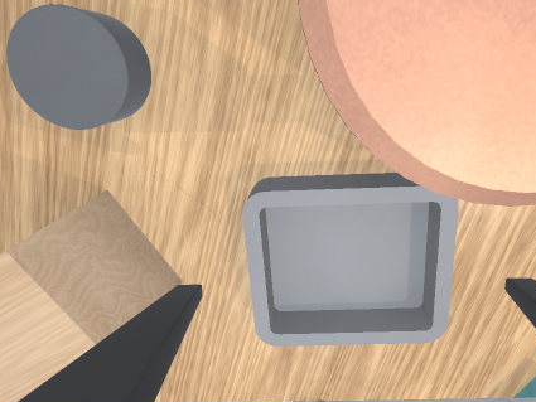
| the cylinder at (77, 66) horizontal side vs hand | left |
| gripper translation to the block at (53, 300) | left: 102 millimeters / down: 16 millimeters / forward: 16 millimeters |
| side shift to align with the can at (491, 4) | right: 13 millimeters |
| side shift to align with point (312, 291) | left: 12 millimeters |
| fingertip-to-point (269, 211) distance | 79 millimeters |
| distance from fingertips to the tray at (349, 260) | 79 millimeters |
